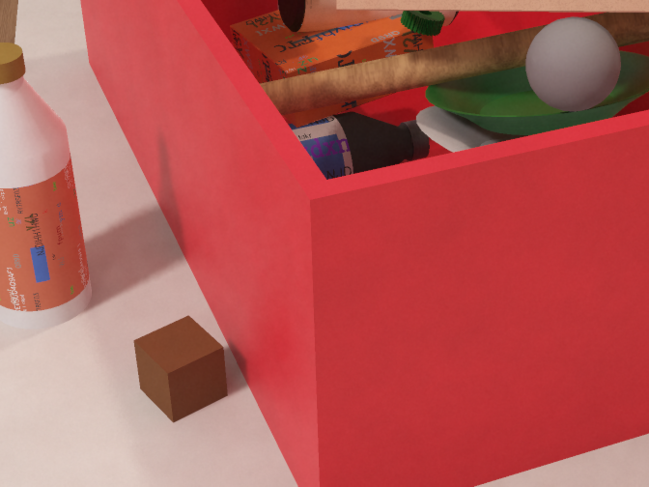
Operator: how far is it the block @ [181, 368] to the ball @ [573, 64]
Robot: The vector from the block @ [181, 368] to the ball @ [573, 64] has a length of 29.2 cm.
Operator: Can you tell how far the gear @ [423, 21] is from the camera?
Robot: From where the picture was taken, the gear @ [423, 21] is about 93.7 cm away.
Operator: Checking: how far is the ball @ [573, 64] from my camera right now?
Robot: The distance between the lens and the ball @ [573, 64] is 75.9 cm.
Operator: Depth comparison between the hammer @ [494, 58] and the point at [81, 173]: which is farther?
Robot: Comparing the hammer @ [494, 58] with the point at [81, 173], the object at greater depth is the point at [81, 173].
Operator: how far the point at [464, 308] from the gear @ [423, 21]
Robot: The real-world distance between the point at [464, 308] and the gear @ [423, 21] is approximately 33.1 cm.
